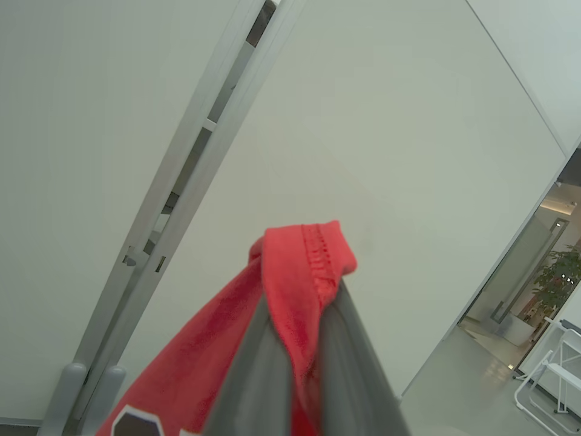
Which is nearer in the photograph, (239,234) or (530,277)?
(239,234)

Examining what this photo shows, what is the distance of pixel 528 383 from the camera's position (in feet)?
7.973

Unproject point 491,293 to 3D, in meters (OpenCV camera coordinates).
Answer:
(2.531, 0.958, 3.660)

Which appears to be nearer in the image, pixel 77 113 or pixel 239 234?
pixel 77 113

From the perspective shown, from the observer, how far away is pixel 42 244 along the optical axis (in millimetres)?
477

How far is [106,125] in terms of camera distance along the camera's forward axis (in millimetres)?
459

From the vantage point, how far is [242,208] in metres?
0.590

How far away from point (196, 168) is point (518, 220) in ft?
3.381

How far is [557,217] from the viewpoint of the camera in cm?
370.1

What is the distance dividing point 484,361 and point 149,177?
3289 mm

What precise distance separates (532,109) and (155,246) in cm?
105.2

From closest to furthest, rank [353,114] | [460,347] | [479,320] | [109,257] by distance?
[109,257]
[353,114]
[460,347]
[479,320]

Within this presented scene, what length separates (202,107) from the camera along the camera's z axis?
1.652 ft

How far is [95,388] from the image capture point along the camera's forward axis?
0.585 metres

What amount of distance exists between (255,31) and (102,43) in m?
0.234

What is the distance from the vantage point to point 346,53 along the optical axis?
1.856ft

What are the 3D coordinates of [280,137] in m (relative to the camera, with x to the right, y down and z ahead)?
(-0.018, -0.156, 0.571)

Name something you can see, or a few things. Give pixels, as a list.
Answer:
- jersey (296, 273)
